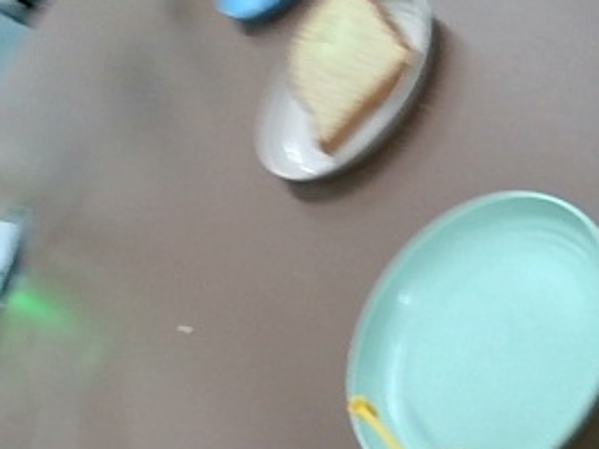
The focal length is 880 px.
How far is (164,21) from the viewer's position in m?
1.244

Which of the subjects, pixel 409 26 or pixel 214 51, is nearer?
pixel 409 26

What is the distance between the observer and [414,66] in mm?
711

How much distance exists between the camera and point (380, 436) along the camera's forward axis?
55.4 cm

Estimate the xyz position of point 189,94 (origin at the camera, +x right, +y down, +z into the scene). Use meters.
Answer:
(-0.130, -0.153, 1.066)

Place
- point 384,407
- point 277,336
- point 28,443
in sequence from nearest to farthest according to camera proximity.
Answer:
point 384,407 < point 277,336 < point 28,443

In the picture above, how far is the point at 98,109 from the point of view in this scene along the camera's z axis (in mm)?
1277

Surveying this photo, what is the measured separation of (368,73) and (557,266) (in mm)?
287

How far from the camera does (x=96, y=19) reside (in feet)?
4.875

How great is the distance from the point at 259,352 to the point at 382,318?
0.155m

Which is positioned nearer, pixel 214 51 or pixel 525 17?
pixel 525 17

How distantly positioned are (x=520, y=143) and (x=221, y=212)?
354mm

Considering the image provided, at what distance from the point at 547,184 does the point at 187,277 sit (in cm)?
40.8

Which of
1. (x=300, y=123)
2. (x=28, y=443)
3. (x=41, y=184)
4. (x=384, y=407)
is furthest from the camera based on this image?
(x=41, y=184)

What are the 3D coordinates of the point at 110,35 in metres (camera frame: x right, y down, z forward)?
(-0.292, -0.291, 1.398)

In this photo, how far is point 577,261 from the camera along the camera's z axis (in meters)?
0.516

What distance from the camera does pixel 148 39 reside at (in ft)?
4.126

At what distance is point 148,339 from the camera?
2.854 feet

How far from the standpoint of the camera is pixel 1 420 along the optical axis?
1.038 metres

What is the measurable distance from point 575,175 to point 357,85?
0.250 m

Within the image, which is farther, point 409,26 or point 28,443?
point 28,443

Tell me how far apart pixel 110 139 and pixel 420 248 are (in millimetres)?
693

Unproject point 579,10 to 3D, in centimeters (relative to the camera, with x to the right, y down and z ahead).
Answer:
(20.0, -15.2, 63.3)
